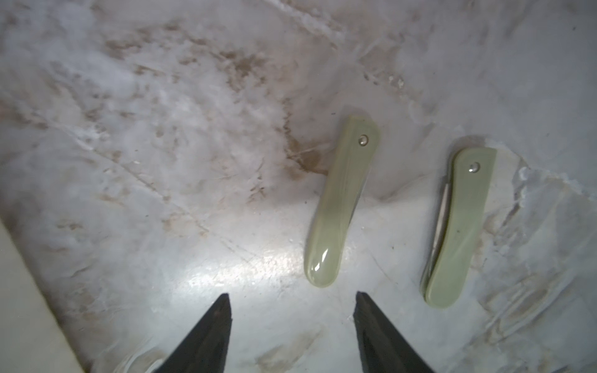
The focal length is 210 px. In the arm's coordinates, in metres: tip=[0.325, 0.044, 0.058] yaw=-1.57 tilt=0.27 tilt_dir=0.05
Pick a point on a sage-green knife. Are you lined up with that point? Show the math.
Sage-green knife: at (359, 137)
Going straight down, the gripper lands at: (296, 252)
Error right in the picture ≈ 0.033 m
Error up in the picture ≈ 0.071 m
Picture right, in the arm's axes = (cos(yaw), sin(yaw)) = (cos(-1.57), sin(-1.57)) = (0.001, -1.000)
Picture up, in the arm's axes = (-sin(yaw), cos(yaw)) = (1.000, 0.001)
Move = error right × picture right + error up × picture up = 0.033 × (0.001, -1.000) + 0.071 × (1.000, 0.001) = (0.071, -0.033) m
Target = tip + move = (0.325, 0.044) + (0.071, -0.033) = (0.396, 0.011) m
Length of the move = √(0.071² + (-0.033)²) = 0.078 m
Lined up (within 0.02 m)? 0.078 ≥ 0.02, so no
